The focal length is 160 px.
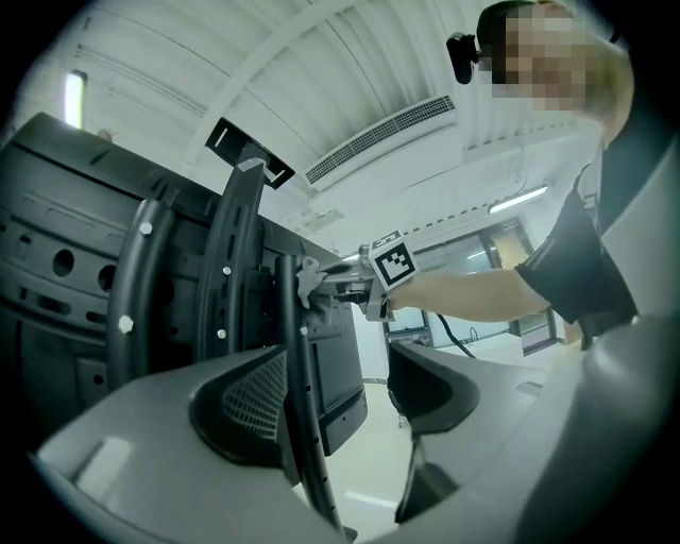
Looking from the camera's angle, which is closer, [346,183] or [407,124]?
[407,124]

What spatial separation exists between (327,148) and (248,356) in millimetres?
1763

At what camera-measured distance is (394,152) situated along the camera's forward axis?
1.146 meters

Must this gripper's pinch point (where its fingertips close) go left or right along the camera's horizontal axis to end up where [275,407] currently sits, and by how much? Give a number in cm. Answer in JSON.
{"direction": "left", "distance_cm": 4.3}

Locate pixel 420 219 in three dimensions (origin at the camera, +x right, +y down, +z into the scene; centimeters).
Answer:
(152.8, -92.6, 277.8)

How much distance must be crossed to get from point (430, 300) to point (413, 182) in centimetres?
169.0

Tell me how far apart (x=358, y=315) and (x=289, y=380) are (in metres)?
3.621

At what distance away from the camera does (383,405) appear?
201.3cm

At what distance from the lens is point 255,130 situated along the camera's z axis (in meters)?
1.027

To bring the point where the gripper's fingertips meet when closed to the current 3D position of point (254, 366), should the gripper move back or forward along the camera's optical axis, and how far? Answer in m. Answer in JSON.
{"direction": "back", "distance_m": 0.053}

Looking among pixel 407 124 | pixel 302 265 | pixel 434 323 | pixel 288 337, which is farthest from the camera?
pixel 434 323

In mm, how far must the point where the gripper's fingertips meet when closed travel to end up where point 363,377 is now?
3872

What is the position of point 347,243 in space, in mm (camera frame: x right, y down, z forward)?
(182, -520, 3367)

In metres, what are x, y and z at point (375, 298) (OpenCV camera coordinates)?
(0.060, 0.050, 0.261)

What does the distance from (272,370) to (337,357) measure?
492 millimetres

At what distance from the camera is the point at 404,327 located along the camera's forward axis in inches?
131.05

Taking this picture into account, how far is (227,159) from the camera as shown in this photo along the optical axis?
357 millimetres

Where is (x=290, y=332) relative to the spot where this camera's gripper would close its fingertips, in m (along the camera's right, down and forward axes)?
(-0.084, 0.046, 0.124)

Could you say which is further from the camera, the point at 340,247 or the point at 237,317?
the point at 340,247

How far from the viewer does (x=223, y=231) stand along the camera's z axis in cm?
22.1

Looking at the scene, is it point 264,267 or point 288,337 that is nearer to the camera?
point 288,337

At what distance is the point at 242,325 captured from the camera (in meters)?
0.207

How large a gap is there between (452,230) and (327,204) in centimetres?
272.7

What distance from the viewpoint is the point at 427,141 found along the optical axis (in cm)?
102.7

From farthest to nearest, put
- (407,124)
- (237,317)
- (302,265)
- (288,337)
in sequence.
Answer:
(407,124)
(302,265)
(288,337)
(237,317)

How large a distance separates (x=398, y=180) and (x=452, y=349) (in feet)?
10.559

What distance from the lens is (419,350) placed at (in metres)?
0.070
